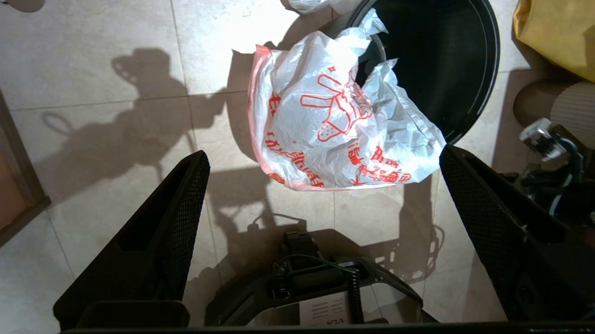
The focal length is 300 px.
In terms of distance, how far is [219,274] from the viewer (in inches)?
29.59

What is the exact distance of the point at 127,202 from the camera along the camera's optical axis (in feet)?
2.077

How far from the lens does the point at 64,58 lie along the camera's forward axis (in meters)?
0.521

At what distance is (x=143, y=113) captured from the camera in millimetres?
584

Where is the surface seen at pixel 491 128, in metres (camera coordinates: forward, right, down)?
(0.812, 0.524, -0.120)

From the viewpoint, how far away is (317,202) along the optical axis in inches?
29.80

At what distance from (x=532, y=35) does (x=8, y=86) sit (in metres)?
1.068

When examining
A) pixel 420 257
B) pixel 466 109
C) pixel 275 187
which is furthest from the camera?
pixel 420 257

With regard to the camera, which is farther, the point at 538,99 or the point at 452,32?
the point at 538,99

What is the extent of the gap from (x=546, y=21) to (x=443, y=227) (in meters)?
0.566

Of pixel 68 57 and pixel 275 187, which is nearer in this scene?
pixel 68 57

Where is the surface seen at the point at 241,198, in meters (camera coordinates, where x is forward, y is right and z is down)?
(0.699, -0.132, 0.060)

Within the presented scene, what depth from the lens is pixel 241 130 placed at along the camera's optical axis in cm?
64.7

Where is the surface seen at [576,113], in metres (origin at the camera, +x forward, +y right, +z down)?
(0.659, 0.616, -0.131)

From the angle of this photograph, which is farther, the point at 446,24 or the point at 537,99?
the point at 537,99

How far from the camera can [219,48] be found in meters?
0.583

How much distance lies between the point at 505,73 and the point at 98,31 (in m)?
0.912

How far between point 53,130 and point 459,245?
1083mm

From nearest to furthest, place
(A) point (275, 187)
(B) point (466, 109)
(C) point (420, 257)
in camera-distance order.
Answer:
(B) point (466, 109) → (A) point (275, 187) → (C) point (420, 257)

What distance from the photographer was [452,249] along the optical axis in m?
0.943

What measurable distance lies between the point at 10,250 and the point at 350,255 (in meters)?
0.766

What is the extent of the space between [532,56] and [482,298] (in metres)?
0.814

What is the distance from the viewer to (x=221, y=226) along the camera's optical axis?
71.0cm
